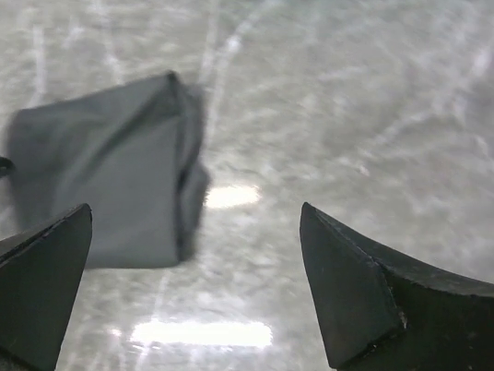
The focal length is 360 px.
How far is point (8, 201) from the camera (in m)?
0.465
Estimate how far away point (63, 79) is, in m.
0.461
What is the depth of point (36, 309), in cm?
10.3
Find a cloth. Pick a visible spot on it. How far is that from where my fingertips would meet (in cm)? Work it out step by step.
Where the fingertips would meet: pixel (193, 214), depth ≈ 14.9 cm
Cloth: pixel (116, 150), depth ≈ 39.2 cm
Ahead = object depth − fingertip depth = 39.2 − 14.9 = 24.3 cm
Right of the fingertips ≈ -9.2 cm
Down from the fingertips ≈ -3.9 cm
Total distance = √(ahead² + right² + down²) = √(24.3² + (-9.2)² + (-3.9)²) = 26.3 cm
